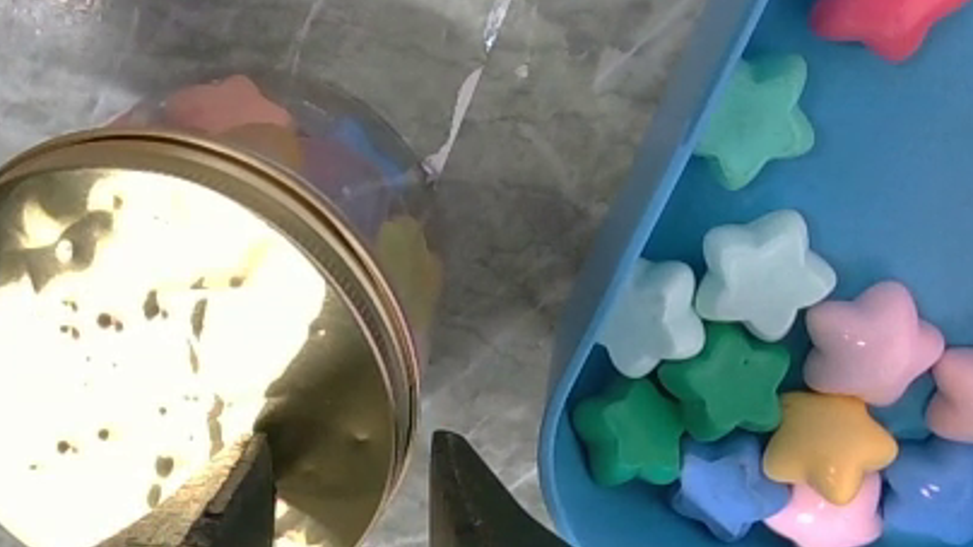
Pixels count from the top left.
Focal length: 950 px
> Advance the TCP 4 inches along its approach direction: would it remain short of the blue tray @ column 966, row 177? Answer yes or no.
no
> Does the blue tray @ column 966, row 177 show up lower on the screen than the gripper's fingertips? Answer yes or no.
no
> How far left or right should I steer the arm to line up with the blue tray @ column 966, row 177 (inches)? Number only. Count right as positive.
4
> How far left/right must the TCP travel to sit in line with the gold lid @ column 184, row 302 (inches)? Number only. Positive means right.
-1
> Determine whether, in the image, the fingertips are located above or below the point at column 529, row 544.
above
